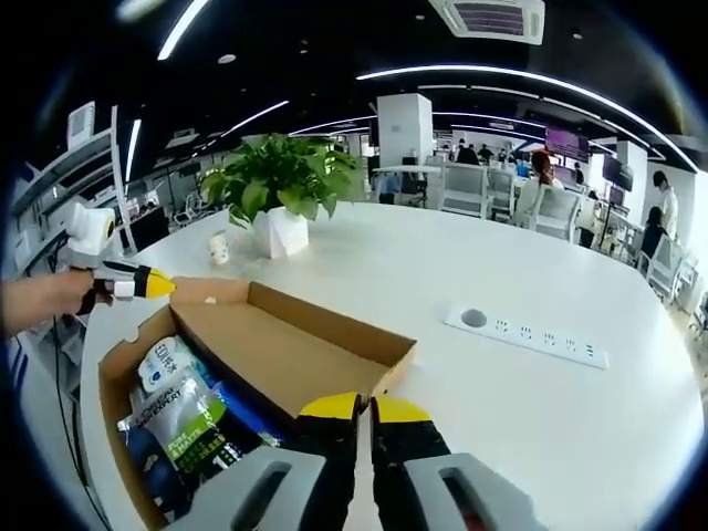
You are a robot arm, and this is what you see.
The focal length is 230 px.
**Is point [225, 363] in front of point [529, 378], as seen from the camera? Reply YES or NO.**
YES

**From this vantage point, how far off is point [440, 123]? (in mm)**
5120 mm

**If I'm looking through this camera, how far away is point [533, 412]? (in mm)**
177 mm

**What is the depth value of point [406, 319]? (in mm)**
333 mm

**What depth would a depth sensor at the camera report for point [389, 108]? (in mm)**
4252 mm

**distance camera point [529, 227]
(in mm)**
1613 mm

